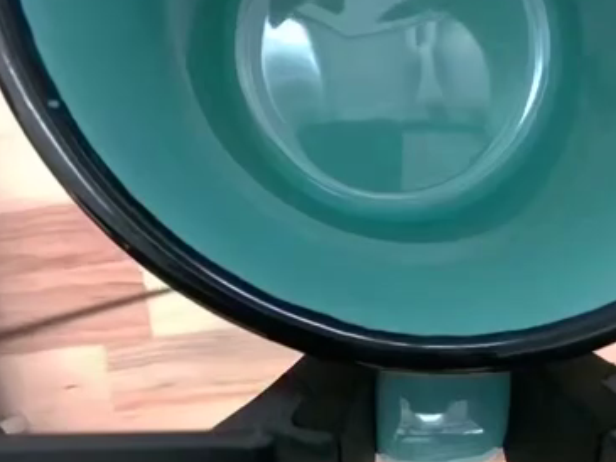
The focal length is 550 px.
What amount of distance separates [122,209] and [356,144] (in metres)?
0.07

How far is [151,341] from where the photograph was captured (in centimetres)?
32.6

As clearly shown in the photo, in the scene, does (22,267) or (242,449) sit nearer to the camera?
(242,449)

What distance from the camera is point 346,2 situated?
12.6cm

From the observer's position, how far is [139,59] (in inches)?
3.73

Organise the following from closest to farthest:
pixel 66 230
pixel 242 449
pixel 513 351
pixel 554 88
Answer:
pixel 242 449
pixel 513 351
pixel 554 88
pixel 66 230

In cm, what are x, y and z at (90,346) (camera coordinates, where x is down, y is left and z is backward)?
(6.7, 12.5, -33.5)

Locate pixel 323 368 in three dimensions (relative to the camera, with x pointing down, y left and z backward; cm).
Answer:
(2.0, -0.2, -7.8)

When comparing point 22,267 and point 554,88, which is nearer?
point 554,88

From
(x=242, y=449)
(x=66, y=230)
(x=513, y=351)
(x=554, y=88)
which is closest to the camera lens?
(x=242, y=449)

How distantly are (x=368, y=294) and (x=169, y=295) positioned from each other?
257 mm

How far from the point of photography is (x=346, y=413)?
0.06 meters

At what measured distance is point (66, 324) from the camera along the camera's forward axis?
0.34 m

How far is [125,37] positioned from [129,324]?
0.856 ft

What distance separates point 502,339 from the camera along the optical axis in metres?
0.07

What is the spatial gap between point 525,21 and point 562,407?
0.09 meters

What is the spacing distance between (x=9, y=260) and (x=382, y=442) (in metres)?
0.32

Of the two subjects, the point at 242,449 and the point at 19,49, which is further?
the point at 19,49

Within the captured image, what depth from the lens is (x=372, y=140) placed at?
0.13 meters

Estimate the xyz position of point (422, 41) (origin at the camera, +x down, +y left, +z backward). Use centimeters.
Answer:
(-4.4, -2.7, -12.4)

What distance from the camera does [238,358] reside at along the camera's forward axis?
1.031 feet

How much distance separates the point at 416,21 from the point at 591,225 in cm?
6.5

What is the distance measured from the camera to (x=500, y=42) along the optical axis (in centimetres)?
12.1
